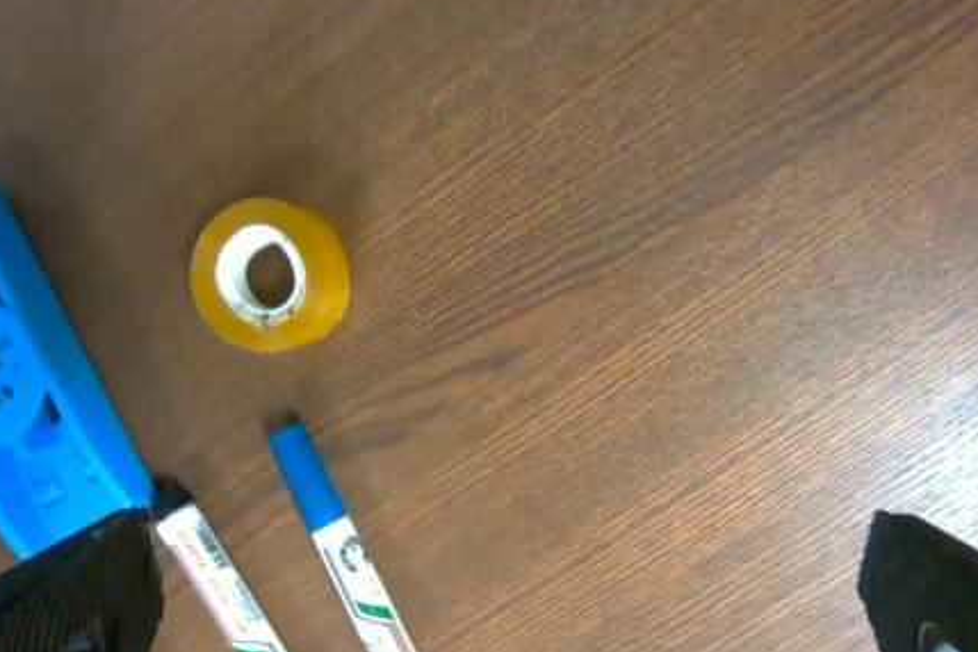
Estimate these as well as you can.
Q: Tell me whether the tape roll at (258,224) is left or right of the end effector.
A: left
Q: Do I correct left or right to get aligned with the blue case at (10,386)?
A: left
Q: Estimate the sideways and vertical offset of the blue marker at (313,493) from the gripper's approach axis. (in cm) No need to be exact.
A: 8 left; 11 down
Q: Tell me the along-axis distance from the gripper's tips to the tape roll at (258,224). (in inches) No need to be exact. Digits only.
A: 7
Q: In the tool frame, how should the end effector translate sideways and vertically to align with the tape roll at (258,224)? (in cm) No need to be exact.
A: 10 left; 2 down
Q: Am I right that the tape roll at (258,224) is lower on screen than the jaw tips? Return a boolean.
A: false
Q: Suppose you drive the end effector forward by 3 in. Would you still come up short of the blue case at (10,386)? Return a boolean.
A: true
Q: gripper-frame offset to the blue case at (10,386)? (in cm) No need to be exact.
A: 19 left; 8 down; 16 forward
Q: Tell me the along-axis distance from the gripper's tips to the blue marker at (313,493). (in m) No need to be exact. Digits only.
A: 0.14
